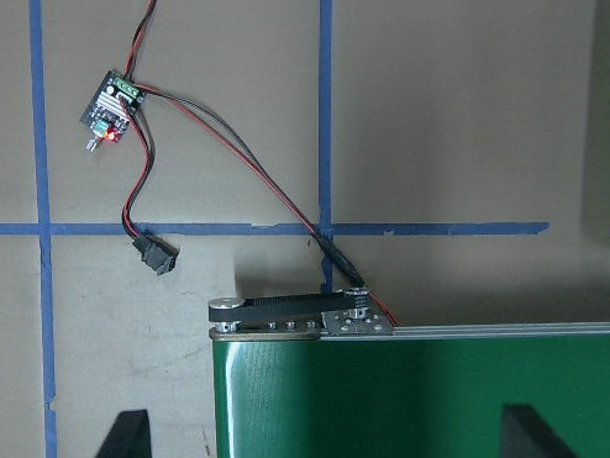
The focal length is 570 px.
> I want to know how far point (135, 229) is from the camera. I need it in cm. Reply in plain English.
The z-distance from the camera to point (135, 229) is 48.0 cm.
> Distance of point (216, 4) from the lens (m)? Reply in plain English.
From the viewpoint of this photo, point (216, 4) is 0.463 m away.
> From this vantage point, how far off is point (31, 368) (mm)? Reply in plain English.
Looking through the camera, point (31, 368) is about 491 mm away.
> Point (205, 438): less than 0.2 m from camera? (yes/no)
no
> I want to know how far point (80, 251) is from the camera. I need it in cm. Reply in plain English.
In this image, the depth of point (80, 251) is roughly 48.1 cm.
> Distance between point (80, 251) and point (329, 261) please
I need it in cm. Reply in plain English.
The 3D distance between point (80, 251) and point (329, 261) comes to 21.2 cm.
